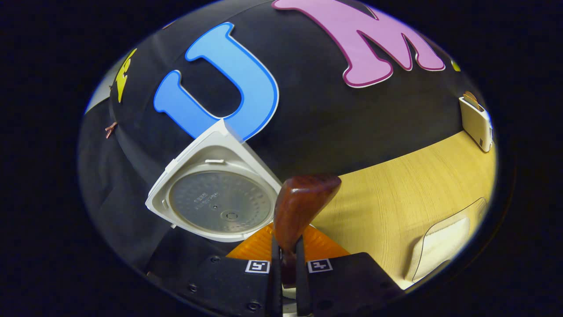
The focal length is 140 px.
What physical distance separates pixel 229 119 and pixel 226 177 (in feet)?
0.506

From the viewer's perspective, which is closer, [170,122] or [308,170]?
[170,122]

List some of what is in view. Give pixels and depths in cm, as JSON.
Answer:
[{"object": "tabletop", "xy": [396, 193], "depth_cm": 30.4}, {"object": "wooden spoon", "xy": [301, 211], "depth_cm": 7.5}]

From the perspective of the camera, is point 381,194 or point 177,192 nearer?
point 177,192

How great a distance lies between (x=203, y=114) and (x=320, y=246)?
12.92 inches

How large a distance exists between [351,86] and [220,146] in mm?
249

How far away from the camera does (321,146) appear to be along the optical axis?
33.4cm

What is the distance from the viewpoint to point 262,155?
1.194 feet

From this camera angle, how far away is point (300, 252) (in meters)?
0.081

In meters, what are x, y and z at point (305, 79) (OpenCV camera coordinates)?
(0.042, -0.164, 0.204)

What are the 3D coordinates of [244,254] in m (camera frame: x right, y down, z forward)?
(-0.027, 0.073, 0.078)

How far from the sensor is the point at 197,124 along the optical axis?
0.885ft

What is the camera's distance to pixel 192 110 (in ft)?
0.812

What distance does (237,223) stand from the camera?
0.795ft

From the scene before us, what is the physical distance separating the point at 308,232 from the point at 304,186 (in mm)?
70

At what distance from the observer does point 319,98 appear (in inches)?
9.12

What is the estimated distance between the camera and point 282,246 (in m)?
0.092

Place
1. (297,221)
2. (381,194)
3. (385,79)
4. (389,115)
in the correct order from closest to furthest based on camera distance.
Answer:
(297,221)
(385,79)
(389,115)
(381,194)
